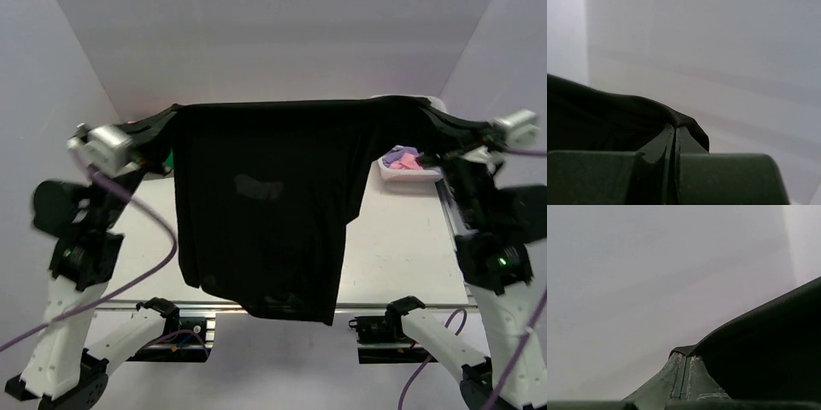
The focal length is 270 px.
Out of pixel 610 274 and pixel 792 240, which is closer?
pixel 610 274

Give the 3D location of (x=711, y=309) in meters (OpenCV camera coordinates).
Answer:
(0.083, 0.007, 0.831)

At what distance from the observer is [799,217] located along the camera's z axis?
3.001 feet

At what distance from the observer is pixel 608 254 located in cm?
67.4

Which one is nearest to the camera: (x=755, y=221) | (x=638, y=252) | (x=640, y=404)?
(x=640, y=404)

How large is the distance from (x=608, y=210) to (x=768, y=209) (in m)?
0.516

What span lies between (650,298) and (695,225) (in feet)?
0.786

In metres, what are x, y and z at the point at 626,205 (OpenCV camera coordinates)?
(-0.137, -0.246, 0.682)

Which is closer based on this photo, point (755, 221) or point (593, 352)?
point (593, 352)

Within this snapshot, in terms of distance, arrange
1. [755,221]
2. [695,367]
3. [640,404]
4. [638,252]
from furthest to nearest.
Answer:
[755,221] → [638,252] → [695,367] → [640,404]

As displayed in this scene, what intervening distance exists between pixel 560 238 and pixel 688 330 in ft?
1.317

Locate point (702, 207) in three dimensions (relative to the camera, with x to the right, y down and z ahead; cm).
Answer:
(5.1, -27.9, 77.9)

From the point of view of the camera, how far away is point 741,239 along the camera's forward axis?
0.855 meters

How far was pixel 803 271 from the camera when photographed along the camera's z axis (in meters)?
0.963

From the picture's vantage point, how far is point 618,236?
26.81 inches

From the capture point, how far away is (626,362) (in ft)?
2.374

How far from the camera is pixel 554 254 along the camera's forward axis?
0.621 metres

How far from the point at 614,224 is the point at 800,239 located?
24.61 inches

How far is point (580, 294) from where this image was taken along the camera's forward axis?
0.654 m

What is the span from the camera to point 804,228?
2.979 ft

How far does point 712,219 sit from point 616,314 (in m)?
0.382

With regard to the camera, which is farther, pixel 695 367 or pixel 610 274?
pixel 610 274

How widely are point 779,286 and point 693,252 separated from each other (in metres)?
0.368
